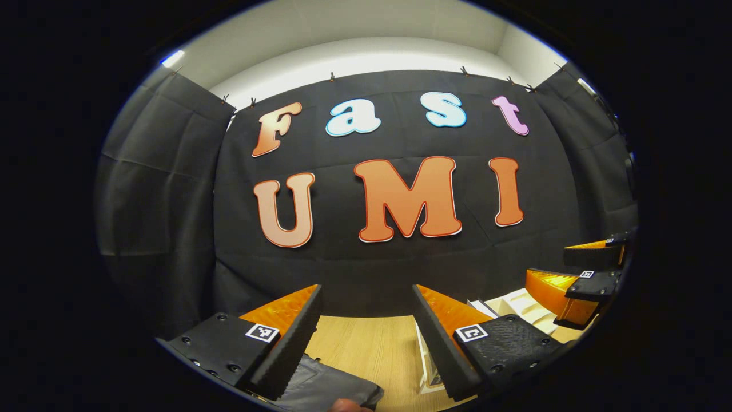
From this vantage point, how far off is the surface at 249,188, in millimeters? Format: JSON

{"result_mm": 756}

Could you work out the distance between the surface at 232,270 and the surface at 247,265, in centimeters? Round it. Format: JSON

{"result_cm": 15}

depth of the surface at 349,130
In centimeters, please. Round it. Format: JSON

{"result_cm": 69}

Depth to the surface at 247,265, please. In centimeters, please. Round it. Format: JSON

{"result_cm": 73}

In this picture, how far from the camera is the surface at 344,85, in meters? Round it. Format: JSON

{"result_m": 0.72}

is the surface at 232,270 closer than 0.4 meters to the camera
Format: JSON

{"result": false}

